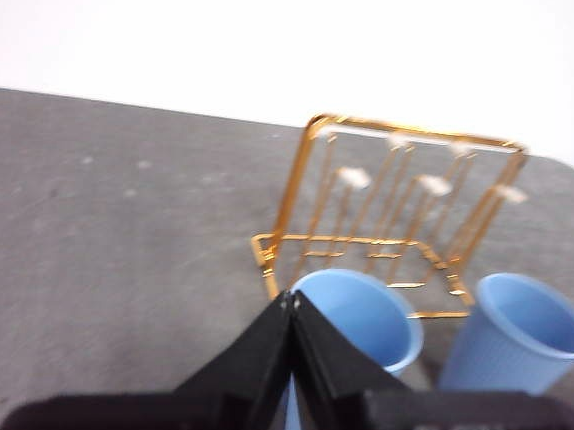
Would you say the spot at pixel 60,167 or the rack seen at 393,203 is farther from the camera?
The rack seen at 393,203.
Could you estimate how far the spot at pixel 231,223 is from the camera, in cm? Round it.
Roughly 52 cm.
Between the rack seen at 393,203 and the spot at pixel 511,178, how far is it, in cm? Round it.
Roughly 20 cm.
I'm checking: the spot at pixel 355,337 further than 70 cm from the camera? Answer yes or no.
No.
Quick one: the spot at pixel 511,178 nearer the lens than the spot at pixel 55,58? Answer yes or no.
Yes.
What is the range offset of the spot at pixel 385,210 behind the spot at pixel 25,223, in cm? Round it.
Roughly 21 cm.
